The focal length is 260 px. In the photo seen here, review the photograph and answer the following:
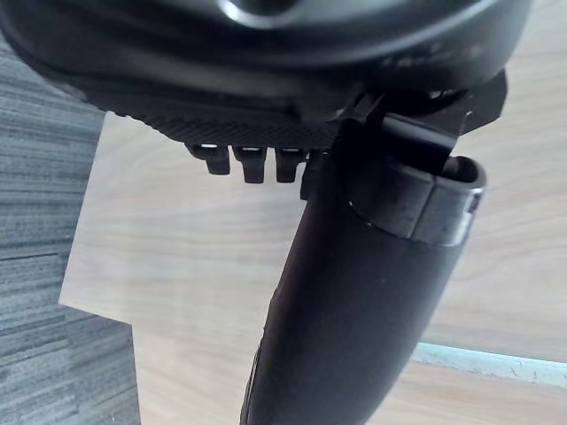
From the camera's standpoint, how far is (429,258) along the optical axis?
45mm

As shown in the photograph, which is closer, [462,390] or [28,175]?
[462,390]

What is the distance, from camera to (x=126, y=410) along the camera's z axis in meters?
0.61

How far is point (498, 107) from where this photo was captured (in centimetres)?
6.6

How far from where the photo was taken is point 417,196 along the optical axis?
0.04 meters

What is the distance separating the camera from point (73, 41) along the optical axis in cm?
3.6

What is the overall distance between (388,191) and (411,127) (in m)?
0.01

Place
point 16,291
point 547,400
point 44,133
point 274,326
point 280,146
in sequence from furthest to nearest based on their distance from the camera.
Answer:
1. point 44,133
2. point 16,291
3. point 547,400
4. point 280,146
5. point 274,326

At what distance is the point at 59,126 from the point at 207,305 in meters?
0.54

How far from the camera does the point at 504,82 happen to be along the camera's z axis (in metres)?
0.06

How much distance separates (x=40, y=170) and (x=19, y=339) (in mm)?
325

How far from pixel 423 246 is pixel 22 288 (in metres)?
0.70

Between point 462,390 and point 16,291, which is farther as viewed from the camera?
point 16,291

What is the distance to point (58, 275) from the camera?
20.97 inches

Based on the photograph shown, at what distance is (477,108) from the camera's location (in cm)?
6.1

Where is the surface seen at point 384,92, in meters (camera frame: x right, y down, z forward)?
(0.016, -0.024, 0.048)

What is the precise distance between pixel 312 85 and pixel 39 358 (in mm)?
724

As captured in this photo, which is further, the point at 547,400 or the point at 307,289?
the point at 547,400

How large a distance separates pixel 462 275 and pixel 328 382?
0.23 meters

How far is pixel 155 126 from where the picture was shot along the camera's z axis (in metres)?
0.07

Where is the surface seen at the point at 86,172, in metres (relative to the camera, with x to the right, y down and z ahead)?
(-0.461, -0.121, 0.590)

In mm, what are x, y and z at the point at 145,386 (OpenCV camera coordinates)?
(-309, 333, 554)

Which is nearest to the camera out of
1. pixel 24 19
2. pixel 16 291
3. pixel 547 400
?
pixel 24 19
